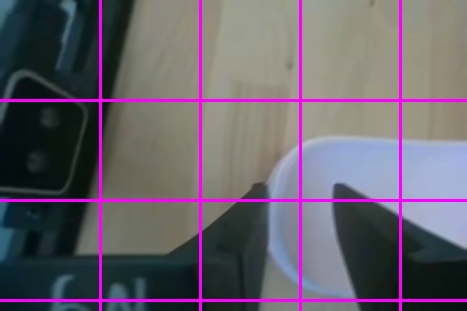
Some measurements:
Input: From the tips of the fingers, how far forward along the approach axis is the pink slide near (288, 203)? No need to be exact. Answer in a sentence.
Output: It's 1 in.
